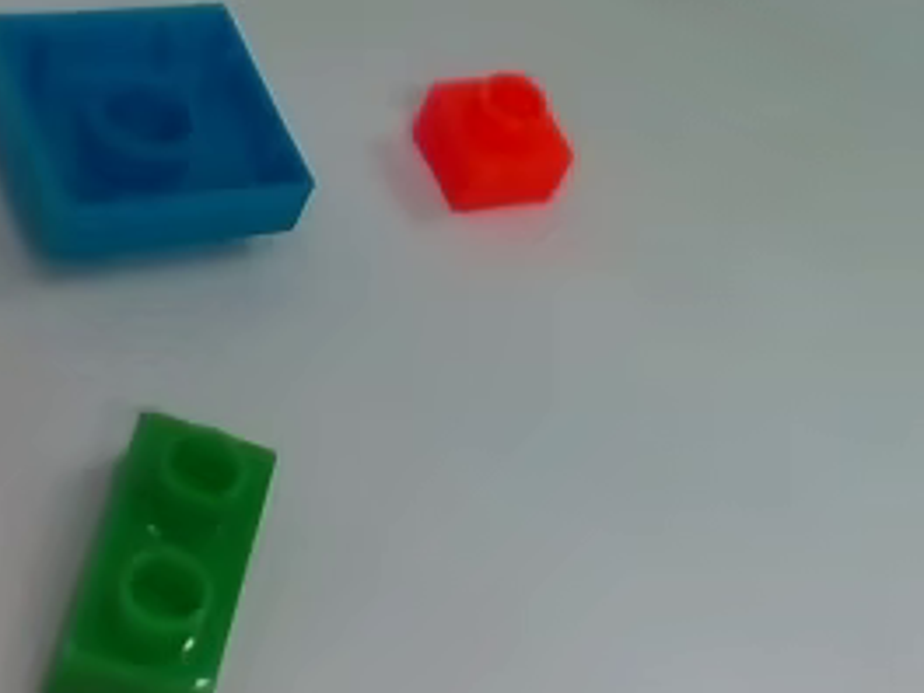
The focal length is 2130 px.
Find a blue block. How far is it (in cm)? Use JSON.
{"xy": [134, 131], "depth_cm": 25.7}
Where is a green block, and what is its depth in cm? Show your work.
Pixel: (159, 589)
Edges: (91, 553), (237, 601)
Size in pixels = sqrt((237 - 91)^2 + (601 - 553)^2) = 154 px
Physical size ≈ 1.5 cm
Distance = focal length * physical size / size in pixels = 2130 * 1.5 / 154 = 20.7 cm
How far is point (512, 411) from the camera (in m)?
0.26
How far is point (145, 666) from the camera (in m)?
0.21
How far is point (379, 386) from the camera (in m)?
0.26
